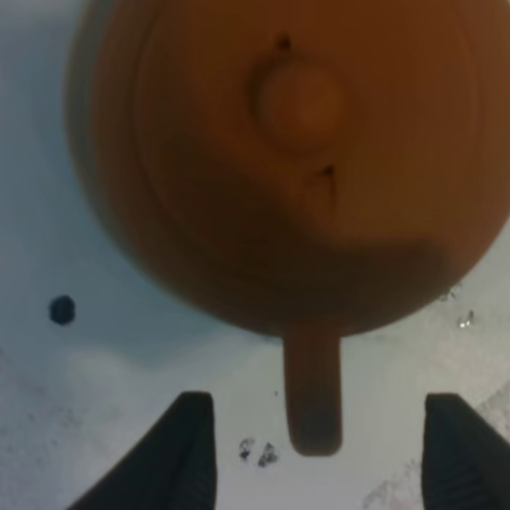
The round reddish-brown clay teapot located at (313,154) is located 50 mm from the end effector's fingertips.
